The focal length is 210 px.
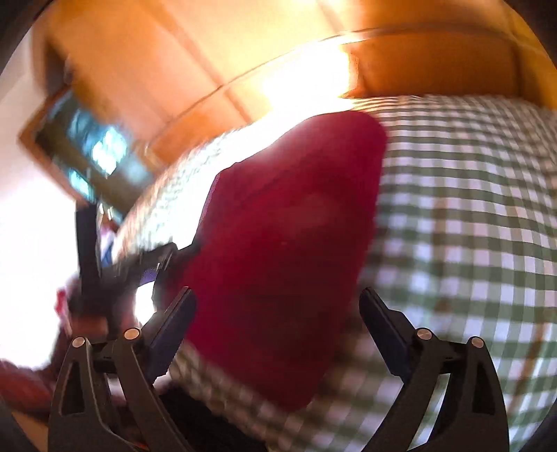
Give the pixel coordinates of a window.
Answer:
(97, 146)

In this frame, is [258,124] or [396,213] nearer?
[396,213]

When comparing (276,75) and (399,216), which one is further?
(276,75)

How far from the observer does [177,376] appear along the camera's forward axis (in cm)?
21.8

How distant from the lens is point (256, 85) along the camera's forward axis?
525 millimetres

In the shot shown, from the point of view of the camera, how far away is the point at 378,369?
131mm

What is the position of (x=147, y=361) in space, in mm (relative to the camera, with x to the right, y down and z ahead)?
(-49, 48, 59)

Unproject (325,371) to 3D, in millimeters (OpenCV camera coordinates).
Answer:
(39, 116, 150)

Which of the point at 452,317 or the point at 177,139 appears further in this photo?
the point at 177,139

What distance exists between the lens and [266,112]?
603mm

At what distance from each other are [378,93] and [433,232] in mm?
413

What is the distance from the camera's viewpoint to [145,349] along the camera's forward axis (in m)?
0.062

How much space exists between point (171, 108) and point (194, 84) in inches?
7.97

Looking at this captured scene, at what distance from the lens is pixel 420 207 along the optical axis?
0.606 feet

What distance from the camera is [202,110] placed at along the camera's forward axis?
678 millimetres

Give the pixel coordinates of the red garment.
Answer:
(285, 249)

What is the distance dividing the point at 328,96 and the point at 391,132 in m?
0.293

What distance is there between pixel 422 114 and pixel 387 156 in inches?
5.07

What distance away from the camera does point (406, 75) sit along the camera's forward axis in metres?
0.316
